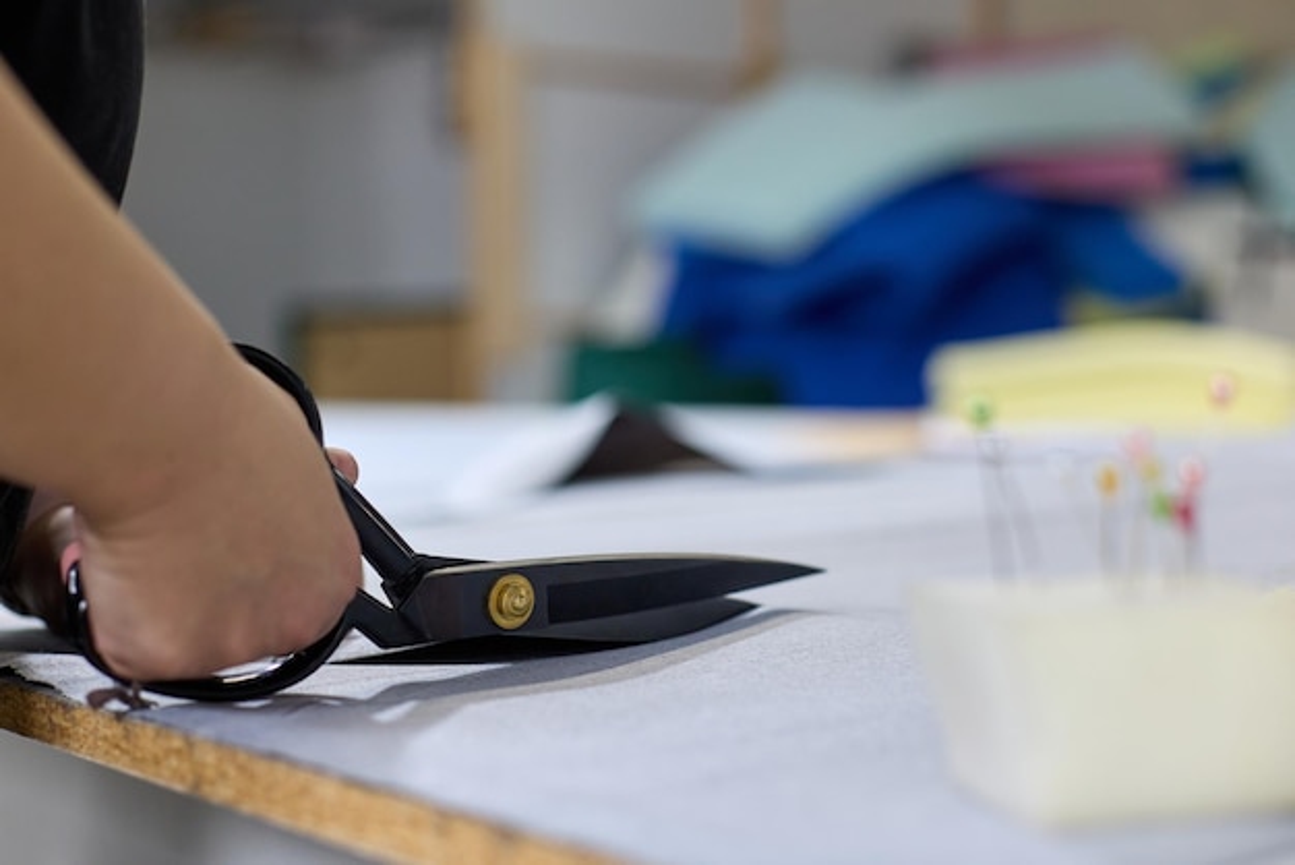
the blue fabric at 902,290 camera distance: 2.082 m
the scissors real width: 0.102 m
longest extent of the scissors: 0.232 m
depth of the black scissors blade at 571,590: 0.885 m
